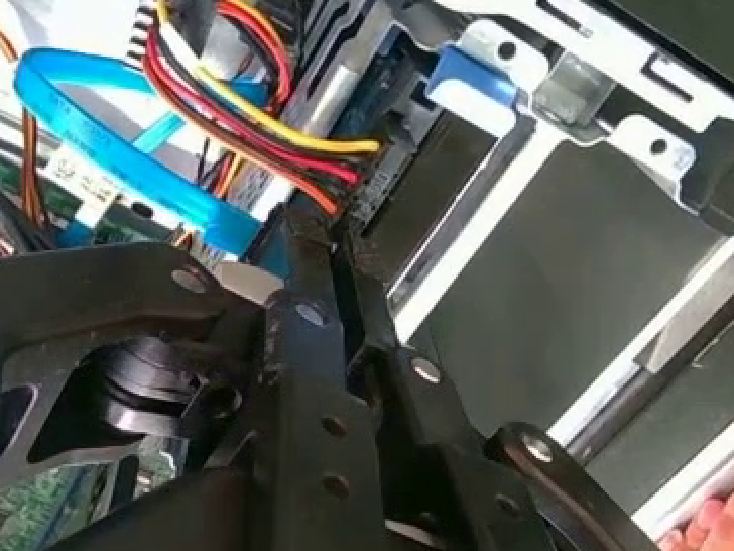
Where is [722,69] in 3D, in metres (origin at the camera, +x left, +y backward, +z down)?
(-0.057, -0.139, -0.033)

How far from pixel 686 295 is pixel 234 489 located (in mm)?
114

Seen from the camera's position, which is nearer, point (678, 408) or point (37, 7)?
point (678, 408)

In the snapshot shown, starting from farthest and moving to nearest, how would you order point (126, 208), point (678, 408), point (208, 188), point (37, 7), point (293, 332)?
1. point (126, 208)
2. point (37, 7)
3. point (208, 188)
4. point (678, 408)
5. point (293, 332)

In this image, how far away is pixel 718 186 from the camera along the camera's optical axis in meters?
0.154

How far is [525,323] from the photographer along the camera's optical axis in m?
0.245

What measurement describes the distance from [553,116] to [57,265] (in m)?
0.102

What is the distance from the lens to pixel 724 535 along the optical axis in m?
0.406

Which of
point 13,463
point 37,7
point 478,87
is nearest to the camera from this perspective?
point 13,463

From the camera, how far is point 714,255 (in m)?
0.163

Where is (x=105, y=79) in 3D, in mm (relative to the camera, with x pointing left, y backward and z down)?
(61, -182, -46)

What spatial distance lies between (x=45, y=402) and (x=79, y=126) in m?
0.089

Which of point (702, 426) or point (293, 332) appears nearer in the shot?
point (293, 332)

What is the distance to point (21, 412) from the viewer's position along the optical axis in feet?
0.291

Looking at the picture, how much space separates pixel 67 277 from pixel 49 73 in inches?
3.67

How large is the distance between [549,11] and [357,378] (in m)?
0.067

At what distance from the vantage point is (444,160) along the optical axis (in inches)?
6.43

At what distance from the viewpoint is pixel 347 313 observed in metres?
0.140

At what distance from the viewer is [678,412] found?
0.171 m

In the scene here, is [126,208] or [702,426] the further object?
[126,208]

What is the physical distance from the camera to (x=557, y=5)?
0.136 m

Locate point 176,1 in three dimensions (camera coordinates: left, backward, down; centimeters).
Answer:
(3.9, -16.1, -5.6)

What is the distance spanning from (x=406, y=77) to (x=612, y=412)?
82 millimetres
